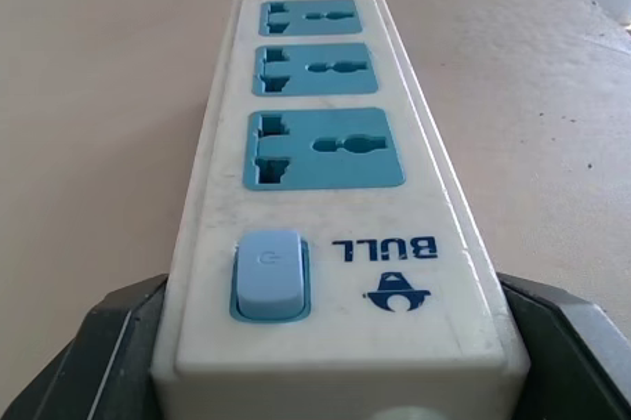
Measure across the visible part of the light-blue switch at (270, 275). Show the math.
Physical size: about 1.2 cm
Endpoints: (232, 275), (307, 275)
Size in pixels = 307 - 232 = 75 px
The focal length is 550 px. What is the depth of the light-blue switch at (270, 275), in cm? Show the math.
Distance = focal length * physical size / size in pixels = 550 * 1.2 / 75 = 8.8 cm
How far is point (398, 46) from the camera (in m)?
0.158
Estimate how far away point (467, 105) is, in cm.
19.5
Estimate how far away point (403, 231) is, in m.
0.096
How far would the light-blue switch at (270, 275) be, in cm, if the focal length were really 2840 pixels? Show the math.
Distance = focal length * physical size / size in pixels = 2840 * 1.2 / 75 = 45.4 cm
